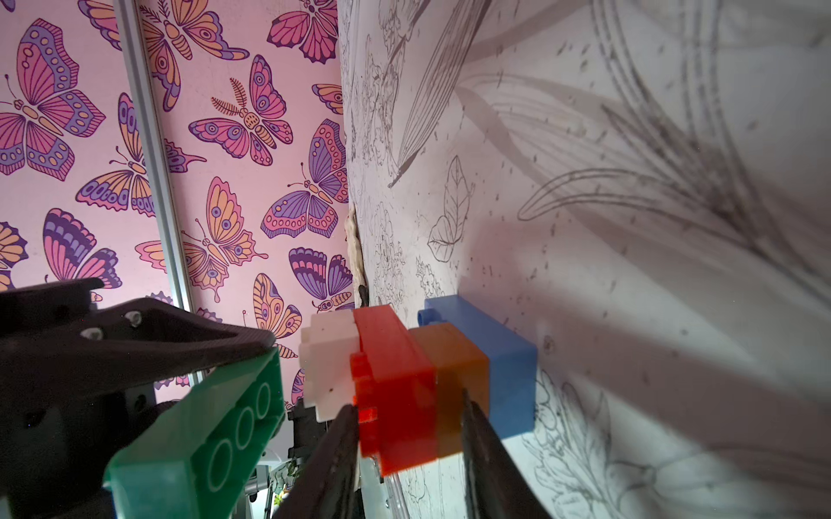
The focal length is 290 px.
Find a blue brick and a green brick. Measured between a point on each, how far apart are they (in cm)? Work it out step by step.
Blue brick: at (512, 354), depth ≈ 10.0 cm
Green brick: at (180, 474), depth ≈ 7.5 cm
Offset in the image plane ≈ 9.7 cm
Depth offset = 10.0 − 7.5 = 2.5 cm
Total distance = √(offset in the image plane² + depth offset²) = √(9.7² + 2.5²) = 10.0 cm
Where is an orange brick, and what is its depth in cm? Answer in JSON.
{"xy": [460, 361], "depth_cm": 9.6}
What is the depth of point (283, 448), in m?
0.440
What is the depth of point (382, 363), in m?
0.097
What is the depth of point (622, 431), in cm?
7.5
